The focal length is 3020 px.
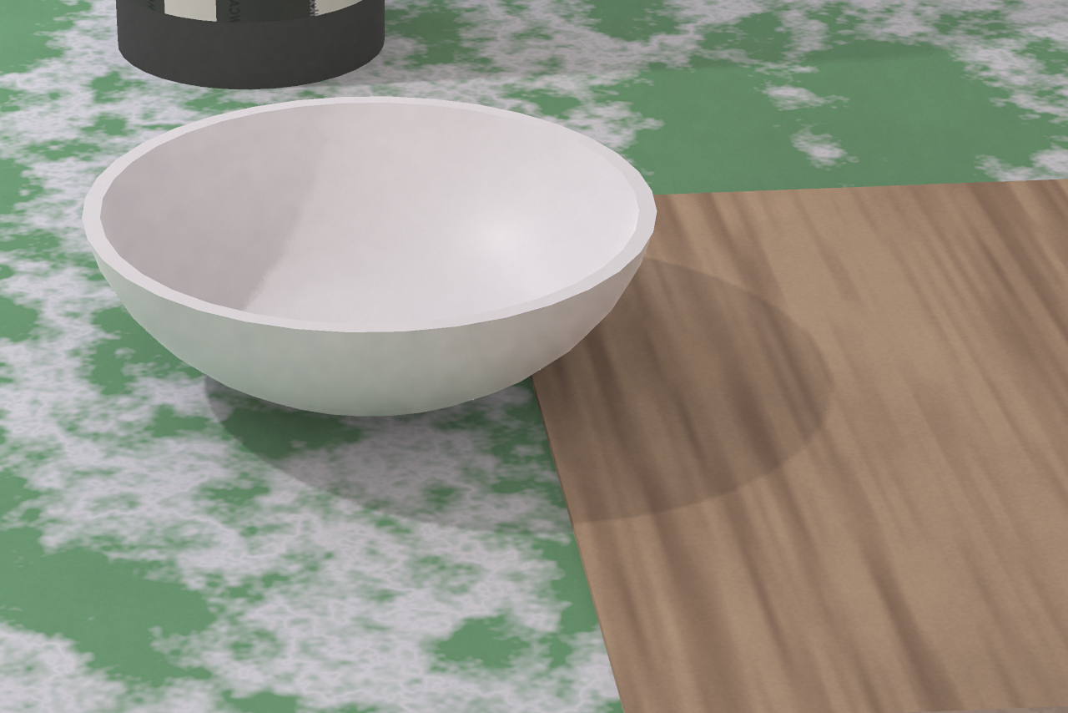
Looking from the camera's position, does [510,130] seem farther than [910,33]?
No

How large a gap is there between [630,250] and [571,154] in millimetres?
46

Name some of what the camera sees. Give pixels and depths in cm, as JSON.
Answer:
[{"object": "bowl", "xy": [370, 248], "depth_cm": 54.6}]

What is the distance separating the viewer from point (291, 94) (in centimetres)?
63.2

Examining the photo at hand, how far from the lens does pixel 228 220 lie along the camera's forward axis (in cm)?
54.0

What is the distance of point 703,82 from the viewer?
0.643m

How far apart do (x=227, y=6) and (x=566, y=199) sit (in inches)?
4.81

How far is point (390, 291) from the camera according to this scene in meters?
0.536

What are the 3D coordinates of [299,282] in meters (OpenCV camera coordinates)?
(-0.042, -0.013, 0.539)

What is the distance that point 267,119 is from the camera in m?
0.546

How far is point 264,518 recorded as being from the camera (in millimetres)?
475

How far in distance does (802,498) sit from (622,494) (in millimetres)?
29

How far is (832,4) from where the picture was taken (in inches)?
27.01

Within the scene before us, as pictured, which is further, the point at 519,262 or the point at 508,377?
the point at 519,262

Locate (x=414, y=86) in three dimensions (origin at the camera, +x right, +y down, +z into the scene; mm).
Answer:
(-25, -57, 638)

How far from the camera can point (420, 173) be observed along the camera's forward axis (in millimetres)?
550

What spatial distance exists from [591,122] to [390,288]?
99 millimetres

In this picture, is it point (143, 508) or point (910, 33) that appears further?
point (910, 33)
